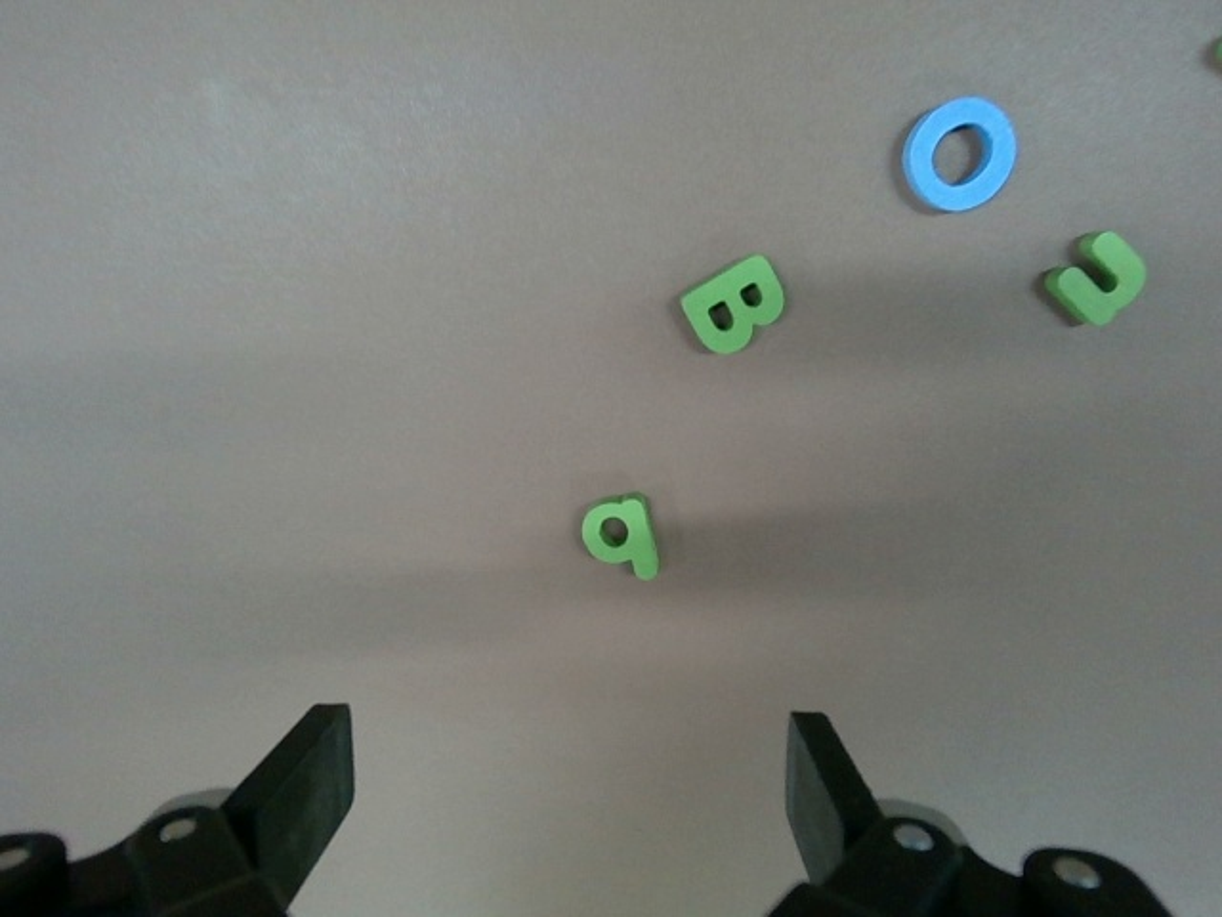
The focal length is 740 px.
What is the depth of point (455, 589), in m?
0.287
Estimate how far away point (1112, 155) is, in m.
0.236
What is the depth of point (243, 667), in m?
0.301
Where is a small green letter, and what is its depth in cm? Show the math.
Pixel: (631, 545)
Opposite edges: (586, 547), (652, 534)
Apparent size = √((652 - 586)² + (547 - 534)²) = 67 px
Physical size ≈ 2.5 cm
Distance = focal length × physical size / apparent size = 740 × 2.5 / 67 = 27.6 cm
